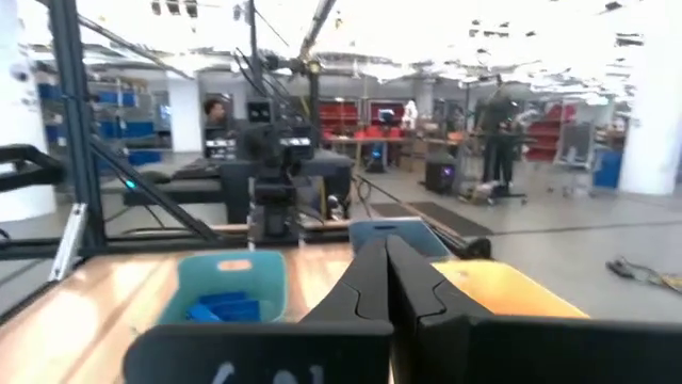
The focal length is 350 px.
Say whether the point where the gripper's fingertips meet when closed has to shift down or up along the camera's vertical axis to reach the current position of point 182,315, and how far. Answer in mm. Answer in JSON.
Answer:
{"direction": "down", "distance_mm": 125}

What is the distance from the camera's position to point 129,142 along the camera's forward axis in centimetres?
445.9

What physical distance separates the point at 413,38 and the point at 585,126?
2760mm

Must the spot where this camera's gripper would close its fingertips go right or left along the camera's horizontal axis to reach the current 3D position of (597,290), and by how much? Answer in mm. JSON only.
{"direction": "right", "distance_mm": 1677}

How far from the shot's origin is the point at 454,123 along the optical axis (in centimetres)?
512.0

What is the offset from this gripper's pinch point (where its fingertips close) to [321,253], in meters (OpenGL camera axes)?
(-0.059, -0.104, -0.606)

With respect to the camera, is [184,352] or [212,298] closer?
[184,352]

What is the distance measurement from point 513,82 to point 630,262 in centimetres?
313.8

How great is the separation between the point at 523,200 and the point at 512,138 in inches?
33.25

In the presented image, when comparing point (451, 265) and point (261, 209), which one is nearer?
point (451, 265)

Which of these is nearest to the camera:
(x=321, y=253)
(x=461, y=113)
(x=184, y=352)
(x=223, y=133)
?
(x=184, y=352)

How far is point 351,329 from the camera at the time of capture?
0.036 m

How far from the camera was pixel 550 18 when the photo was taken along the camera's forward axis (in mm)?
4636

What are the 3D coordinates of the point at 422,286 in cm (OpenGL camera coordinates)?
(1.6, -1.9, -7.3)

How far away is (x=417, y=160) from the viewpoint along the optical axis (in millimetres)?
5301

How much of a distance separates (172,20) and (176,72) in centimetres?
63.1

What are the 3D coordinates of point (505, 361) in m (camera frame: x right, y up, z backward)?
(0.018, -0.018, -0.038)

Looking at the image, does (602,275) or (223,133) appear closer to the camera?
(223,133)

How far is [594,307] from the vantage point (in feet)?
6.859

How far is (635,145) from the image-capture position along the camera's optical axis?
479.2 cm

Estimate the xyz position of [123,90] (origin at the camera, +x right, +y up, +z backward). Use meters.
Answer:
(-2.821, 1.316, -4.366)

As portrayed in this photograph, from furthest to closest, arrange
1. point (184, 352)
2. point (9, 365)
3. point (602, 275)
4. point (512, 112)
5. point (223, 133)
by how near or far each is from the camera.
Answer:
point (512, 112) → point (602, 275) → point (223, 133) → point (9, 365) → point (184, 352)

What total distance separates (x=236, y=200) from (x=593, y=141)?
546.4 cm

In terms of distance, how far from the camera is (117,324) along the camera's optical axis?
0.459 metres

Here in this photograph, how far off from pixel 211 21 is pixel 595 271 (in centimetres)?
501.9

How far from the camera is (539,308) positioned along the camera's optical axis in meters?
0.419

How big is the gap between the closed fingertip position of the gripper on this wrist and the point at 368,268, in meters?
0.028
